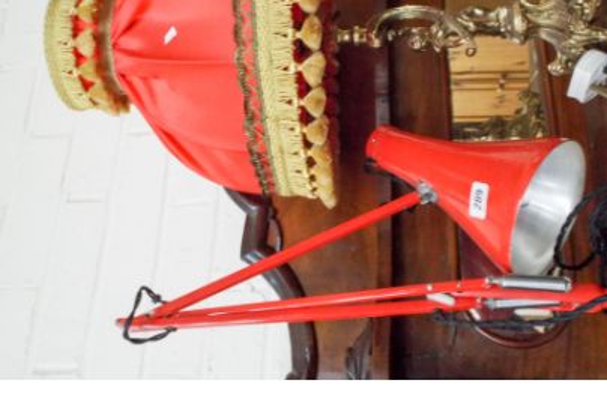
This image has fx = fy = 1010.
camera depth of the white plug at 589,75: 1.03 m
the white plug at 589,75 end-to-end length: 0.06 m
